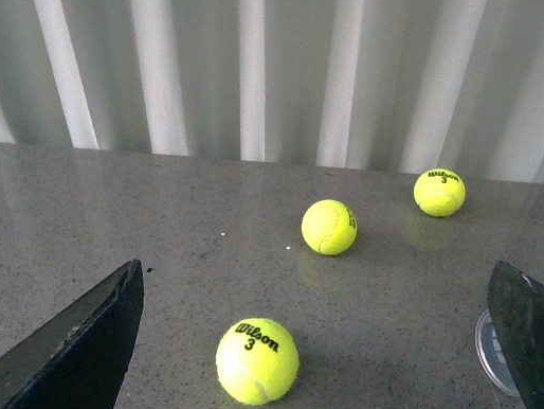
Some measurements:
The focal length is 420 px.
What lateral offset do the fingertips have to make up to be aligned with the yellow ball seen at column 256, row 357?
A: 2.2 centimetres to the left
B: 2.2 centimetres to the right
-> A
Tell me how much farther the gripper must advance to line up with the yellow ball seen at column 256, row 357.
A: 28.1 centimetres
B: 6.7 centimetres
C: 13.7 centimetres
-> C
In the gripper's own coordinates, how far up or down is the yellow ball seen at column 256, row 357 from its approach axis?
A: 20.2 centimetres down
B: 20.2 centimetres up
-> A
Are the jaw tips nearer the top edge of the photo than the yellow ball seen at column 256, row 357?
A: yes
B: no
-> A
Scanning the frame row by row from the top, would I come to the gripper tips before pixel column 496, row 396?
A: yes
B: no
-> A
